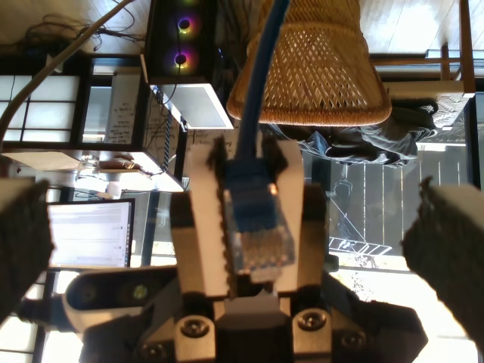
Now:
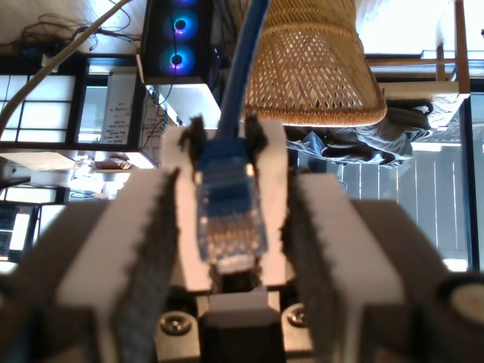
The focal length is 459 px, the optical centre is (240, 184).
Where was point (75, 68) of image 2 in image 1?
[79, 68]
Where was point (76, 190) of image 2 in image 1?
[80, 190]
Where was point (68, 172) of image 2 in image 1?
[73, 172]
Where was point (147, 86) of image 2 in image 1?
[151, 86]
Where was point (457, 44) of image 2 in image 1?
[462, 43]
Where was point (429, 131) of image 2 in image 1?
[434, 130]
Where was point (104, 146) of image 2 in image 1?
[109, 146]
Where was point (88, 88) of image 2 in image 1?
[92, 88]
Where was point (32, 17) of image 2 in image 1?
[36, 18]
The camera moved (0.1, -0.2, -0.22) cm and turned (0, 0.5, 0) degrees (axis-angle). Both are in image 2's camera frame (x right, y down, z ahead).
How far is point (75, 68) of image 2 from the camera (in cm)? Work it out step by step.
Same point in image 1: (79, 68)
Lens distortion: small
Corrected for the turn = (79, 68) rotated by (0, -0.5, 0) degrees = (74, 68)
Disparity in x = 74 − 75 = -1 px, too small to triangulate
Depth by eye ≈ 253.1 cm
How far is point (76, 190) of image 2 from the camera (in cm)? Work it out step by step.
Same point in image 1: (80, 190)
Lens distortion: small
Corrected for the turn = (80, 190) rotated by (0, -0.5, 0) degrees = (75, 190)
Disparity in x = 75 − 76 = -1 px, too small to triangulate
Depth by eye ≈ 235.5 cm
